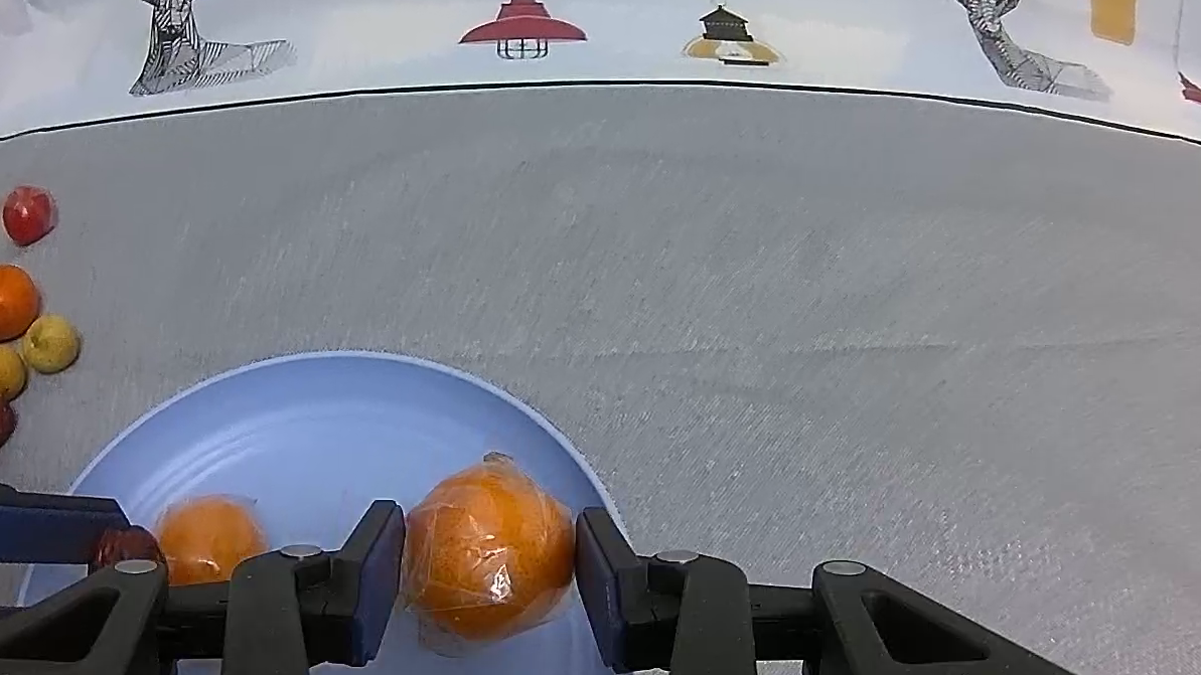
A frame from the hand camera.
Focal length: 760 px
The blue plate sits 275 mm from the camera.
A grasp on the plastic-wrapped orange at [488, 558] requires a jaw opening of about 33 mm.
